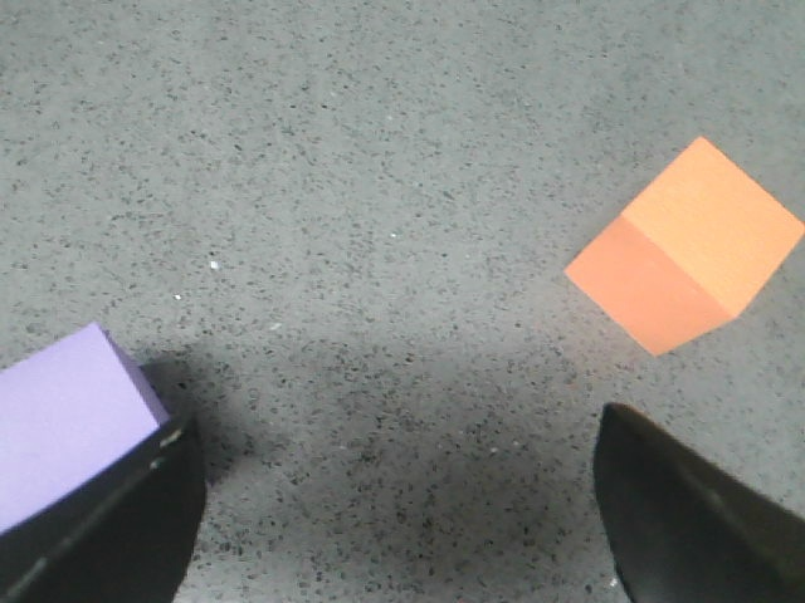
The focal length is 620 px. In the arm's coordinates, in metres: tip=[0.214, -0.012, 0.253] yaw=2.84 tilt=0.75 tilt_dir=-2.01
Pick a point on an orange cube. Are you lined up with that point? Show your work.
Orange cube: at (686, 245)
Spot straight below the gripper: (371, 501)
Offset right in the picture ≈ 0.123 m
Offset up in the picture ≈ 0.092 m
Picture right, in the arm's axes = (cos(yaw), sin(yaw)) = (cos(2.84), sin(2.84)) = (-0.955, 0.297)
Picture up, in the arm's axes = (-sin(yaw), cos(yaw)) = (-0.297, -0.955)
Move = offset right × picture right + offset up × picture up = 0.123 × (-0.955, 0.297) + 0.092 × (-0.297, -0.955) = (-0.145, -0.051) m
New position = tip + move = (0.214, -0.012) + (-0.145, -0.051) = (0.069, -0.063) m
Distance to move = √((-0.145)² + (-0.051)²) = 0.154 m
Lined up (within 0.02 m)? 0.154 ≥ 0.02, so no
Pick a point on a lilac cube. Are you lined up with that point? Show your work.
Lilac cube: at (69, 416)
Spot straight below the gripper: (371, 501)
Offset right in the picture ≈ -0.096 m
Offset up in the picture ≈ 0.022 m
Picture right, in the arm's axes = (cos(yaw), sin(yaw)) = (cos(2.84), sin(2.84)) = (-0.955, 0.297)
Picture up, in the arm's axes = (-sin(yaw), cos(yaw)) = (-0.297, -0.955)
Move = offset right × picture right + offset up × picture up = -0.096 × (-0.955, 0.297) + 0.022 × (-0.297, -0.955) = (0.085, -0.050) m
New position = tip + move = (0.214, -0.012) + (0.085, -0.050) = (0.299, -0.062) m
Distance to move = √(0.085² + (-0.050)²) = 0.099 m
Lined up (within 0.02 m)? 0.099 ≥ 0.02, so no
